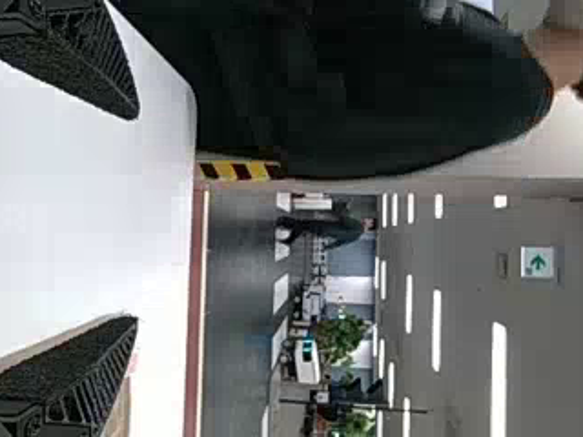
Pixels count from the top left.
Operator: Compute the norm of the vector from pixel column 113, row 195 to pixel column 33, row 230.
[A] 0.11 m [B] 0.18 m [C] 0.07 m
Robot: A
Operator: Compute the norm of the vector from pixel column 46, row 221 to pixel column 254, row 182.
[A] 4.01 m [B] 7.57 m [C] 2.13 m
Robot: C
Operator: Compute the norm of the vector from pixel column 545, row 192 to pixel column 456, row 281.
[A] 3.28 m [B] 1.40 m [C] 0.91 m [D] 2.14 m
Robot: A
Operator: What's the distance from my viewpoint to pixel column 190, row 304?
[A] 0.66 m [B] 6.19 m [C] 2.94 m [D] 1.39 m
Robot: C
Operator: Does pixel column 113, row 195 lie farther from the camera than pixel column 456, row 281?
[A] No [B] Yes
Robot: A
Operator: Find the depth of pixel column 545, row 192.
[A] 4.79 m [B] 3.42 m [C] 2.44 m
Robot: C
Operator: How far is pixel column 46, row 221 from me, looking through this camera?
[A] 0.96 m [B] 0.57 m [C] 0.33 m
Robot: C
